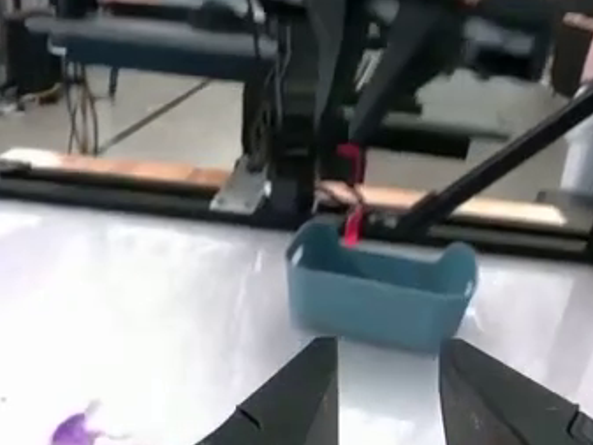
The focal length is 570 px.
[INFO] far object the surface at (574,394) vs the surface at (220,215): the surface at (220,215)
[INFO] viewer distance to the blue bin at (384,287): 42.0cm
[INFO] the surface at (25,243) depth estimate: 56.6cm
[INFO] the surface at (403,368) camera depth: 42.4cm
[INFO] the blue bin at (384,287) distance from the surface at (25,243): 35.7cm
